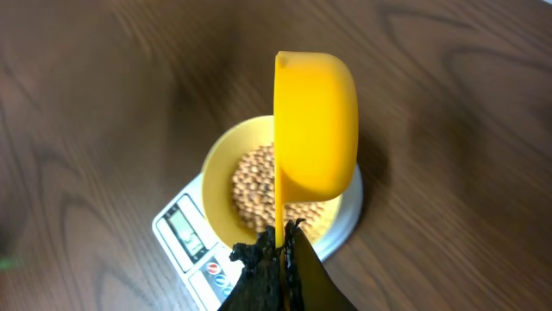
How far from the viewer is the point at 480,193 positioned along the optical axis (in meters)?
0.262

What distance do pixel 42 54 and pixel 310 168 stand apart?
56.9cm

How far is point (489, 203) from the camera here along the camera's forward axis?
25.9 centimetres

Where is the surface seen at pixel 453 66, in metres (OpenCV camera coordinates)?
(0.194, -0.094, 0.300)

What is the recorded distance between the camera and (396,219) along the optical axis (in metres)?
0.274

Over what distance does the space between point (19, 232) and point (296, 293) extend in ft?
1.575

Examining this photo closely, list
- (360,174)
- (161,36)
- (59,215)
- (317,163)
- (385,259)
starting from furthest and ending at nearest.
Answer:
(161,36) → (59,215) → (360,174) → (385,259) → (317,163)

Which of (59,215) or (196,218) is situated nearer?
(196,218)

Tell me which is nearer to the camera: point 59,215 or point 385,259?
point 385,259

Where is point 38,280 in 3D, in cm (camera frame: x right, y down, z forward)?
(-29.8, 16.0, 35.2)

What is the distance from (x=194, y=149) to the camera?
1.142 ft

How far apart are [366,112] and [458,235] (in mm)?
148

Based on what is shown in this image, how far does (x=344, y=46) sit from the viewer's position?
1.105 feet

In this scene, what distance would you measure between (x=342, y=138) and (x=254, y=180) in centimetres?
17.5

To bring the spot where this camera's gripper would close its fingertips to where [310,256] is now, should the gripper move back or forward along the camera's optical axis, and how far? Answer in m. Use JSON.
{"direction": "back", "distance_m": 0.020}

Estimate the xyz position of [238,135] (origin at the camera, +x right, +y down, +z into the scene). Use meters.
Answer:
(-0.031, -0.017, 0.252)

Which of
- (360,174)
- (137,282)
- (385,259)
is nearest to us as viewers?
(385,259)

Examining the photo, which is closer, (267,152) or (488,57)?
(267,152)

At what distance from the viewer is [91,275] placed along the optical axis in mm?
336

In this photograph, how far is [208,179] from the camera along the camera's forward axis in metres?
0.247

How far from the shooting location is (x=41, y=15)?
19.36 inches

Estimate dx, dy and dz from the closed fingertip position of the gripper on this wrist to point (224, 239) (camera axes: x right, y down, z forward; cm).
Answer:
(-3.9, 3.5, 13.2)

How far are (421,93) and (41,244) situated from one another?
50.4 cm

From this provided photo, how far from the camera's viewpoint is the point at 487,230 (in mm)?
254

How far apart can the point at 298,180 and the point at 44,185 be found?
44.5 cm

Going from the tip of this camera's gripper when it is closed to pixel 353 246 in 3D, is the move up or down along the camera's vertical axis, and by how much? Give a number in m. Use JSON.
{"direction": "down", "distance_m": 0.057}

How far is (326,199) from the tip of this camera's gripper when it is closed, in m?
0.028
